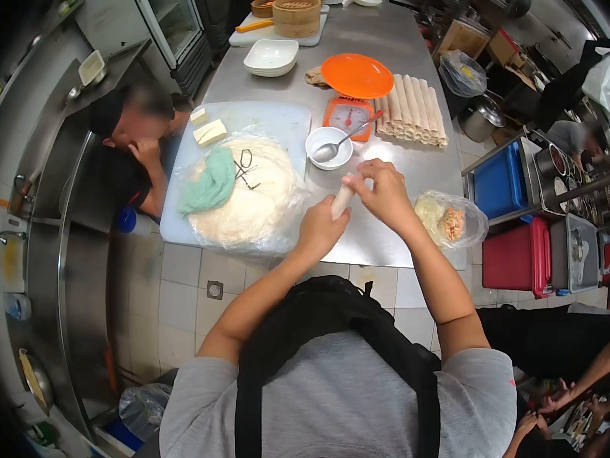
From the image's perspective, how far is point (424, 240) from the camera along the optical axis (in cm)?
30.1

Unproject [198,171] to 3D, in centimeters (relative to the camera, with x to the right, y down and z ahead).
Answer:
(-25.0, -13.3, 49.5)

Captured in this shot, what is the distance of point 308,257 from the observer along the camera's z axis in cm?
35.0

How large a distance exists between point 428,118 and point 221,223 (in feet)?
1.92

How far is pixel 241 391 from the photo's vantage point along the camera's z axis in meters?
0.20

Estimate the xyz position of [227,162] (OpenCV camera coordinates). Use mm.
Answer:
(-178, -151, 500)

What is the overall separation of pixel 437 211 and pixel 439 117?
11.33 inches

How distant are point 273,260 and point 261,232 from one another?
0.237 ft

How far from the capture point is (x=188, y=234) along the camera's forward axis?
0.49m

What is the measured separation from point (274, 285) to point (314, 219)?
0.12 meters

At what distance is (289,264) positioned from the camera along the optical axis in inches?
13.87

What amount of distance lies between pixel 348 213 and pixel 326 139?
21.9 centimetres

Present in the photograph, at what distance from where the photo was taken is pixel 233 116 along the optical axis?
1.788 ft

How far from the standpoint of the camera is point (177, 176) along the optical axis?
497mm

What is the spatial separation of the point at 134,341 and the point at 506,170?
260.3 centimetres

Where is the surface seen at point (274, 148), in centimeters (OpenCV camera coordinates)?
(-7.1, -18.7, 51.9)

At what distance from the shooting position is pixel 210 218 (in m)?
0.48

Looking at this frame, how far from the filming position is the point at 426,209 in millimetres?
499
